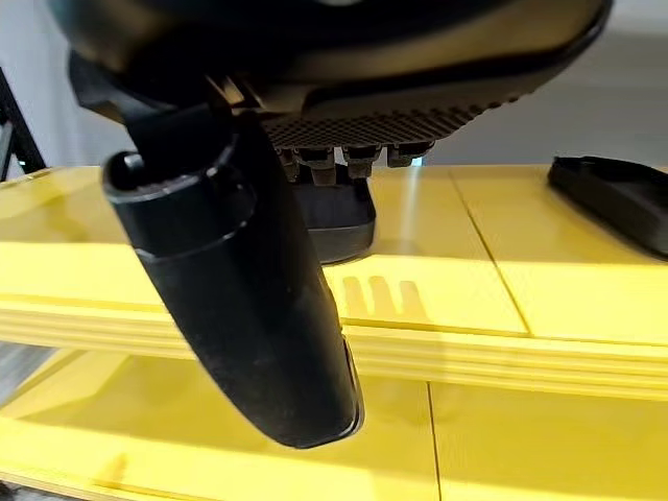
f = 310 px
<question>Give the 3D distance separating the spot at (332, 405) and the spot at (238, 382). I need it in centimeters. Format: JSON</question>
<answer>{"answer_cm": 2.4}</answer>
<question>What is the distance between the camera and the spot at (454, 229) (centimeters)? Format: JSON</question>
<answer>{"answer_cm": 30.9}</answer>
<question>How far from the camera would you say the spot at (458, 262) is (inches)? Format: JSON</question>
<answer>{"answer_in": 10.0}</answer>
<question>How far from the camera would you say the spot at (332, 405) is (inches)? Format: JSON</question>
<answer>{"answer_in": 3.0}</answer>
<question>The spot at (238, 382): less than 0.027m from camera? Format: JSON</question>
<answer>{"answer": false}</answer>
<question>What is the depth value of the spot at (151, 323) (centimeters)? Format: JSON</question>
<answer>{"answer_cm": 21.1}</answer>
